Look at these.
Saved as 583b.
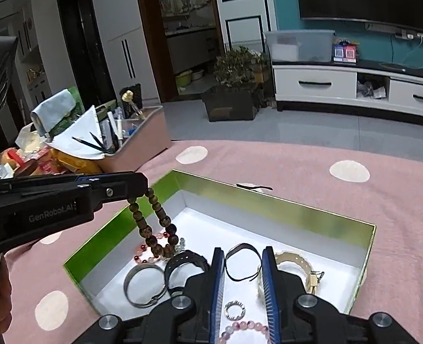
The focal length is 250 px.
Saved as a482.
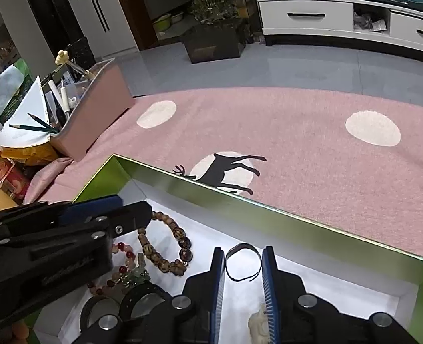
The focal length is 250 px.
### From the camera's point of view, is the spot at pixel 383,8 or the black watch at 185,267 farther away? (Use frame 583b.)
spot at pixel 383,8

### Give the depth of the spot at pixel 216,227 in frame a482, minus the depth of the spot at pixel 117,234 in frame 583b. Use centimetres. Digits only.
-8.5

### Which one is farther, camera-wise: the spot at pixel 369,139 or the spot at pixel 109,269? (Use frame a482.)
spot at pixel 369,139

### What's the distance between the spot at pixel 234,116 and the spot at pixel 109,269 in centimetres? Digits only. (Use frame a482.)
27.1

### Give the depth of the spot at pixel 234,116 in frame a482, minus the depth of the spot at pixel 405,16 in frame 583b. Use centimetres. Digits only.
-74.8

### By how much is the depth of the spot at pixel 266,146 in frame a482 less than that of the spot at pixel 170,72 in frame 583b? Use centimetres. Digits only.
248.6

